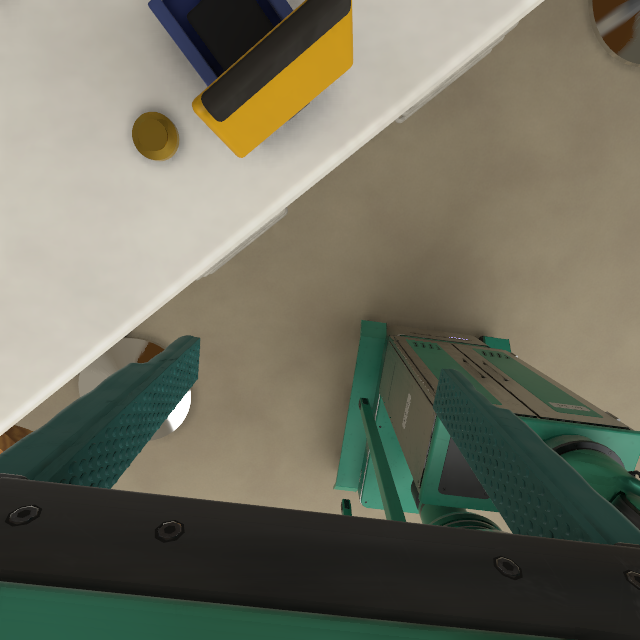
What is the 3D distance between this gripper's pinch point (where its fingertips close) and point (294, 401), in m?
1.369

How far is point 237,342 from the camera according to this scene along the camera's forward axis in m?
1.477

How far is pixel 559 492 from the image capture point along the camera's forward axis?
0.109 meters

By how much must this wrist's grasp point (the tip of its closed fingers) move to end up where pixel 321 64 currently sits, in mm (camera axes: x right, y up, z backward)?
(2, 272, -157)

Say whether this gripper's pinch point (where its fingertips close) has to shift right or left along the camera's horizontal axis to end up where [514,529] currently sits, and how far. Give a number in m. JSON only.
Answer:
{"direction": "right", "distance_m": 0.063}

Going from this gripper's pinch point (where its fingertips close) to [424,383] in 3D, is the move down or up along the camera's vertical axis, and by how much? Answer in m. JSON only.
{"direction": "down", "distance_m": 0.110}

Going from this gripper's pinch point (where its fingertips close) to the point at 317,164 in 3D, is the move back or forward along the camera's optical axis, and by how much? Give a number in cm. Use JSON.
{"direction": "forward", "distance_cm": 28.6}

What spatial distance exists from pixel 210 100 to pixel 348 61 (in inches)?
6.88

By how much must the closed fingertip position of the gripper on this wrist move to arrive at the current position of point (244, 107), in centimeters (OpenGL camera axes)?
(-6.8, 22.0, -13.7)

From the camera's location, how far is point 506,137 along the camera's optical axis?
130.9 cm

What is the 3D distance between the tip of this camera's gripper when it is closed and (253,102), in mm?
272

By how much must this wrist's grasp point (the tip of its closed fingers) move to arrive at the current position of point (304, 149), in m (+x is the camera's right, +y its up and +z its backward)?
(-0.020, 0.247, -0.282)

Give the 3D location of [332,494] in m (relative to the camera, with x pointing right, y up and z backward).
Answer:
(0.054, -0.752, -1.643)

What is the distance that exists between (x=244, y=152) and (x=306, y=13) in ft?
0.515

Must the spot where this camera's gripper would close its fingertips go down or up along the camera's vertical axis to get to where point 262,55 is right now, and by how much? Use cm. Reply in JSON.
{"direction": "up", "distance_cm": 23.0}

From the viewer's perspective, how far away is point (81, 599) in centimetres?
5.1

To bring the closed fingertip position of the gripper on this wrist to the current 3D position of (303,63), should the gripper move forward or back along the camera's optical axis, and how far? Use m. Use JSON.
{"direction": "forward", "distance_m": 0.137}

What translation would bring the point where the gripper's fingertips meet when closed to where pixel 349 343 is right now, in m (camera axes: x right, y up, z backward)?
(0.115, -0.062, -1.275)

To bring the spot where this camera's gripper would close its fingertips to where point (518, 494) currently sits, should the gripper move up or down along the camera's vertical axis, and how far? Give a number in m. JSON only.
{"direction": "down", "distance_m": 0.027}

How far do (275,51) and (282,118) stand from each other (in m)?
0.116
